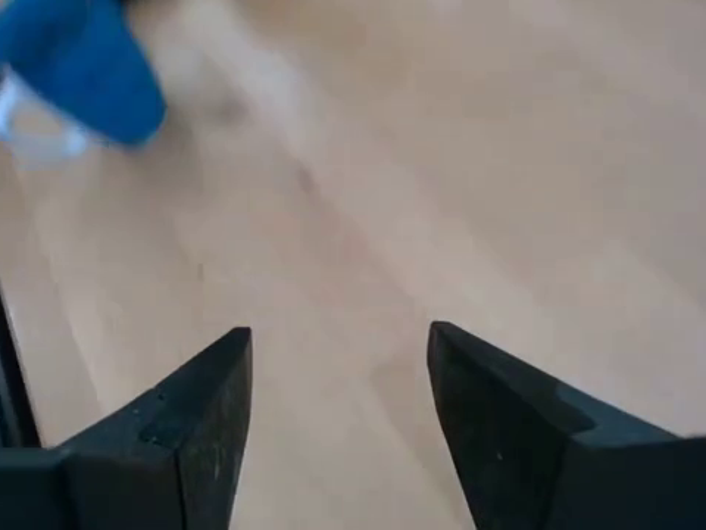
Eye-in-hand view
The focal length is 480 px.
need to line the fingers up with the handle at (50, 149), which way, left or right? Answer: left
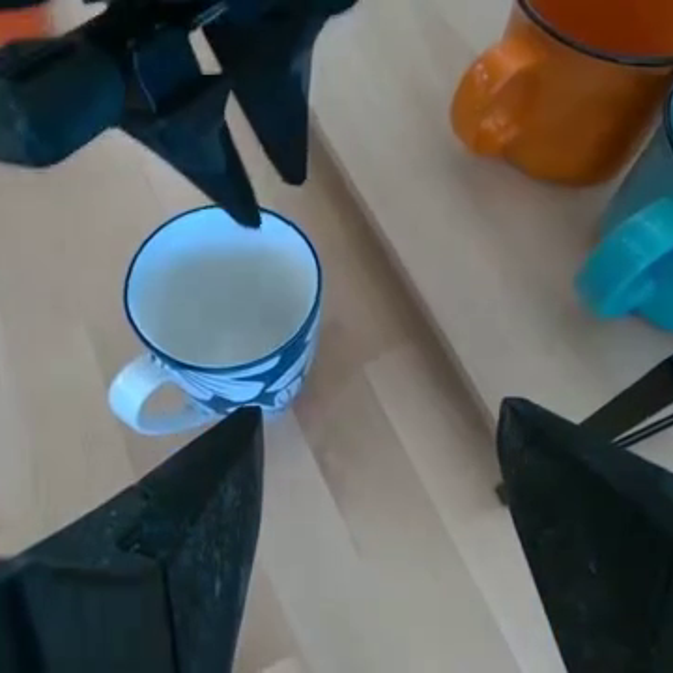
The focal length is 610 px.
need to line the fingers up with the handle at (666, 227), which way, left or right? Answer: right
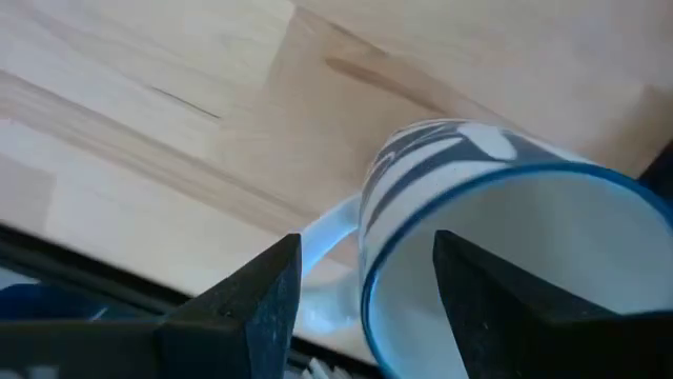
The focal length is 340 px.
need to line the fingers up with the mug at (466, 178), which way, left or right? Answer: right
